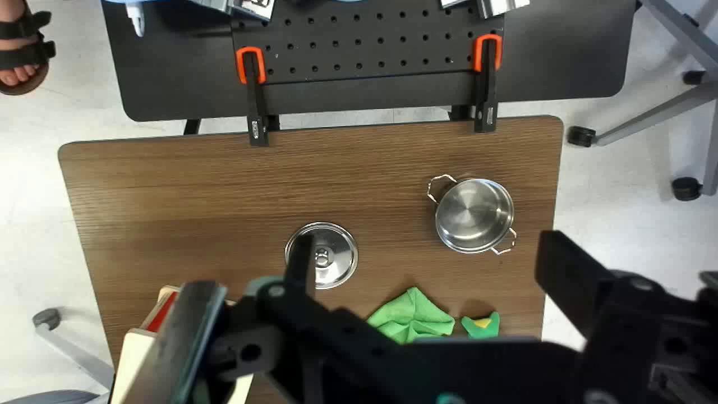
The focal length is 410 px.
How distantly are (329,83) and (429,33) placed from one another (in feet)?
0.401

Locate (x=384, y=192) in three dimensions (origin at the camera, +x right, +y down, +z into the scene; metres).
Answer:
(0.030, -0.015, 0.518)

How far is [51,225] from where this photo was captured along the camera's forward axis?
1.231 metres

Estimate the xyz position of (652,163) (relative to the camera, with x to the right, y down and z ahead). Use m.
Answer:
(0.844, -0.116, 1.190)

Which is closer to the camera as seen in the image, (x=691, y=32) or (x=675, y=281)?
(x=691, y=32)

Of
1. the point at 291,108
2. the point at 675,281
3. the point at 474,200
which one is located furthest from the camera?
the point at 675,281

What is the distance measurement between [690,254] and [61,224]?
192.4 centimetres

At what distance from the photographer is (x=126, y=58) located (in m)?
0.461

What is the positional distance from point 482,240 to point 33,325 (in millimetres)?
1497

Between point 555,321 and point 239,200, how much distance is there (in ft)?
3.964

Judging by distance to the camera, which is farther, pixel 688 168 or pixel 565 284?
pixel 688 168

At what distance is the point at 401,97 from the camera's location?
0.474 metres

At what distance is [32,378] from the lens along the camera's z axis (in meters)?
1.397

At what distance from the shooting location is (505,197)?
1.637ft

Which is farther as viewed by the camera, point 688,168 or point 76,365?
point 76,365

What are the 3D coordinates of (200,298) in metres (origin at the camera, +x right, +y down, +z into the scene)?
(-0.042, 0.025, 0.108)

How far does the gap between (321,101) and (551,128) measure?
27.7cm

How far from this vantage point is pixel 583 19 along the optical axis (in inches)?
18.00

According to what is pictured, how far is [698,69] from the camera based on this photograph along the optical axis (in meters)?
1.112

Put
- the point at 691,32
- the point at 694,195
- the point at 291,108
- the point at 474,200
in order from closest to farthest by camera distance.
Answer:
the point at 291,108
the point at 474,200
the point at 691,32
the point at 694,195

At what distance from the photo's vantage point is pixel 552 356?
88 millimetres

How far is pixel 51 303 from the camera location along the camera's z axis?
1311 millimetres

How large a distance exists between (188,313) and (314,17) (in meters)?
0.412
